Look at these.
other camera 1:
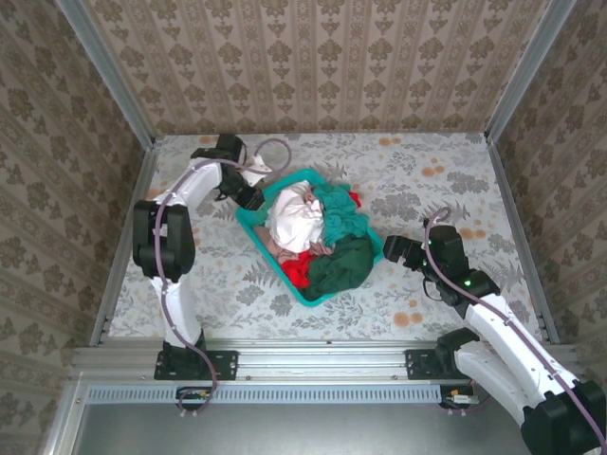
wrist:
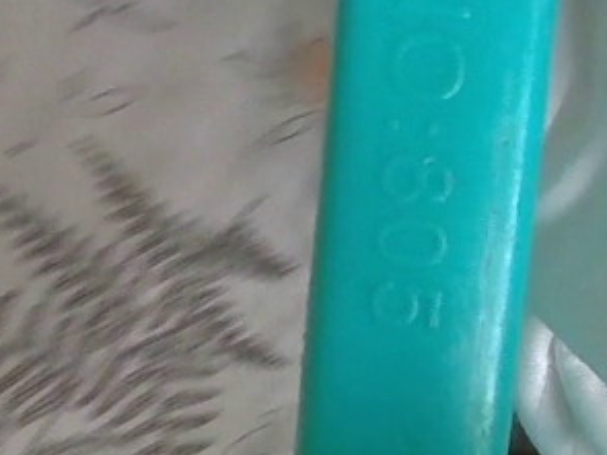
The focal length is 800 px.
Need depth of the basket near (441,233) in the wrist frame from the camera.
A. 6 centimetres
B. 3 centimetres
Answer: A
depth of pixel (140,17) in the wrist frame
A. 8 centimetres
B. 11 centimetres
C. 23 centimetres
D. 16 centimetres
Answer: D
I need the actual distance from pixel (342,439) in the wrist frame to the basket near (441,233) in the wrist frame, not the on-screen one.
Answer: 2 centimetres
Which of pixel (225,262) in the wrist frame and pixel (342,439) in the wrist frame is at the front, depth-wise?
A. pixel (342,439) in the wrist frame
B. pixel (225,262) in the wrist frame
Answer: A
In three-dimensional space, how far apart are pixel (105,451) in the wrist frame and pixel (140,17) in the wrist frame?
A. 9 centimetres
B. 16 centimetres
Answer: A
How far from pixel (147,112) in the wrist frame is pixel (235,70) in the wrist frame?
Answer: 2 centimetres
